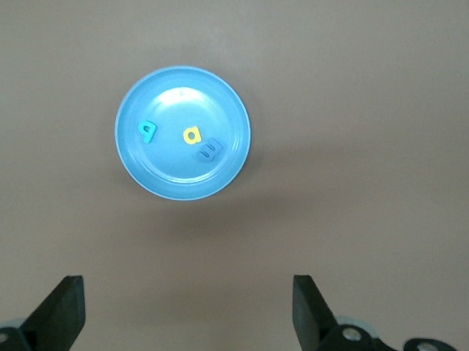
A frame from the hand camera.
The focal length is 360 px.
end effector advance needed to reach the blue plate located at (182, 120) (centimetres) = 37.6
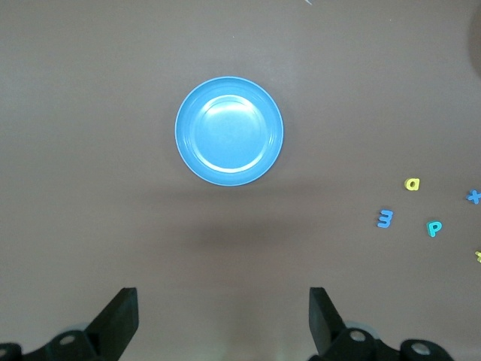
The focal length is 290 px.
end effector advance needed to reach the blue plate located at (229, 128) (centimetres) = 39.5
